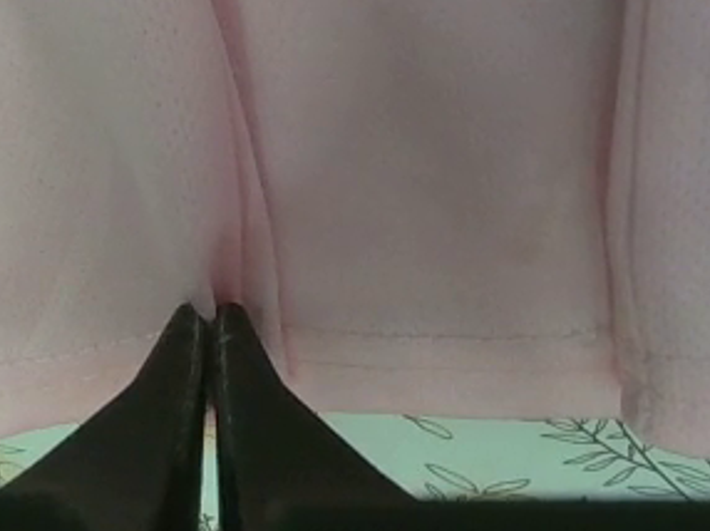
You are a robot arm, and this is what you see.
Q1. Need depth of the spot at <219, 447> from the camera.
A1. 91 mm

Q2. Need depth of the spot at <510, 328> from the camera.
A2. 146 mm

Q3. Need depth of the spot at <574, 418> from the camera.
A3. 155 mm

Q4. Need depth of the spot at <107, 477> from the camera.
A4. 82 mm

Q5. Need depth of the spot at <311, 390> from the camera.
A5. 159 mm

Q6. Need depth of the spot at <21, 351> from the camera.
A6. 162 mm

